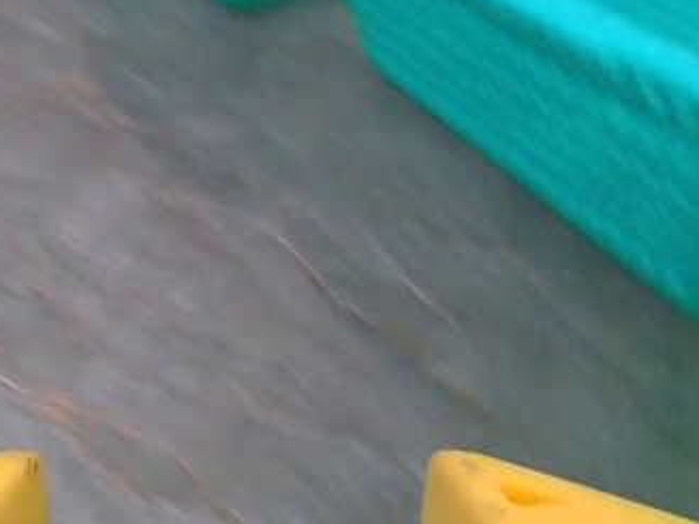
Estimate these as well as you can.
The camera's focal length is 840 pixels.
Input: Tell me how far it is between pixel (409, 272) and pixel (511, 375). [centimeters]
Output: approx 5.1 cm
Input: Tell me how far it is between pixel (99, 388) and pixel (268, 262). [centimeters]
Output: approx 7.5 cm
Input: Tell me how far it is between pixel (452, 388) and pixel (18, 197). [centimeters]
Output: approx 18.5 cm
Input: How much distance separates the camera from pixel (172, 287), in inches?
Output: Around 11.5 in.
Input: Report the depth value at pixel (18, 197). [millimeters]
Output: I'd say 324 mm.
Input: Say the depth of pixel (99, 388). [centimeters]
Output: It's 26.4 cm away.
